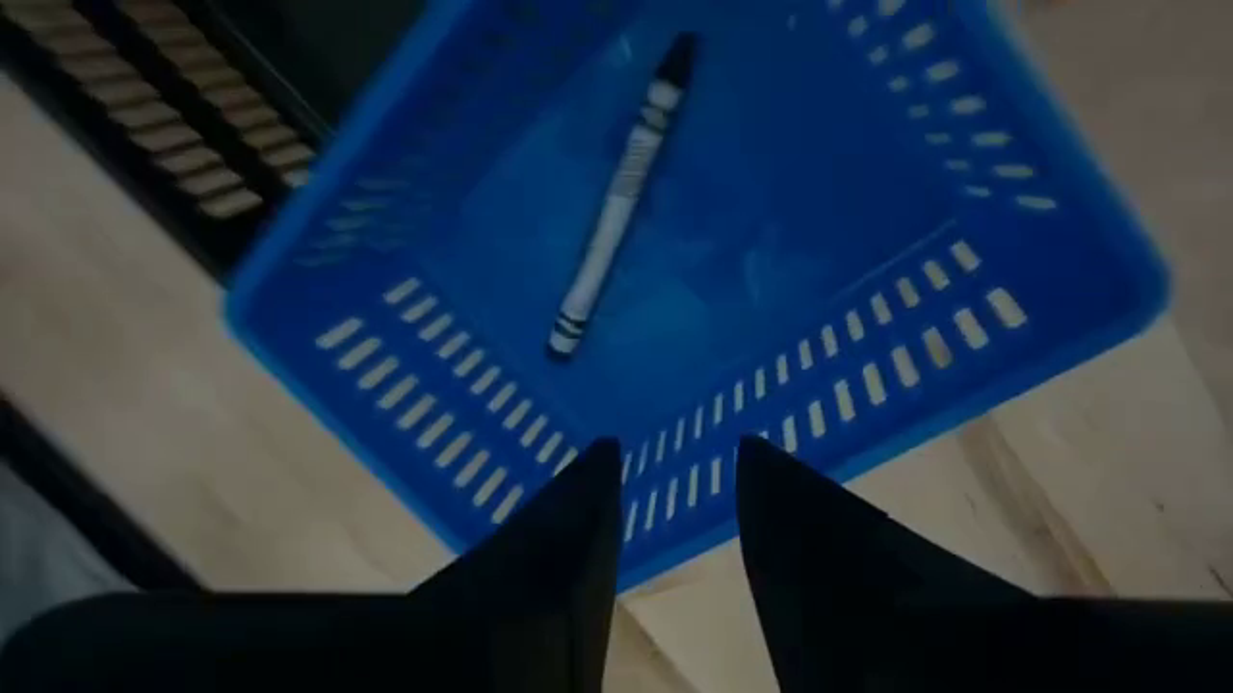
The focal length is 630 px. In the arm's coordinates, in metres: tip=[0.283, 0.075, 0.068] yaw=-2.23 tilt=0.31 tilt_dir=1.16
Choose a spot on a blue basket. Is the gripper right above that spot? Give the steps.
Blue basket: at (810, 230)
Spot straight below the gripper: (738, 314)
Gap right in the picture ≈ 0.016 m
Gap up in the picture ≈ 0.024 m
Picture right, in the arm's axes = (cos(yaw), sin(yaw)) = (cos(-2.23), sin(-2.23)) = (-0.612, -0.790)
Picture up, in the arm's axes = (-sin(yaw), cos(yaw)) = (0.790, -0.612)
Move = gap right · picture right + gap up · picture up = 0.016 · (-0.612, -0.790) + 0.024 · (0.790, -0.612) = (0.009, -0.027) m
New position = tip + move = (0.283, 0.075) + (0.009, -0.027) = (0.292, 0.048) m
Distance to move = √(0.009² + (-0.027)²) = 0.028 m
Lined up (within 0.02 m)? 0.028 ≥ 0.02, so no
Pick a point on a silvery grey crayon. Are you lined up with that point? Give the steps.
Silvery grey crayon: at (617, 193)
Spot straight below the gripper: (738, 314)
Gap right in the picture ≈ -0.032 m
Gap up in the picture ≈ 0.032 m
Picture right, in the arm's axes = (cos(yaw), sin(yaw)) = (cos(-2.23), sin(-2.23)) = (-0.612, -0.790)
Picture up, in the arm's axes = (-sin(yaw), cos(yaw)) = (0.790, -0.612)
Move = gap right · picture right + gap up · picture up = -0.032 · (-0.612, -0.790) + 0.032 · (0.790, -0.612) = (0.045, 0.006) m
New position = tip + move = (0.283, 0.075) + (0.045, 0.006) = (0.328, 0.081) m
Distance to move = √(0.045² + 0.006²) = 0.045 m
Lined up (within 0.02 m)? 0.045 ≥ 0.02, so no
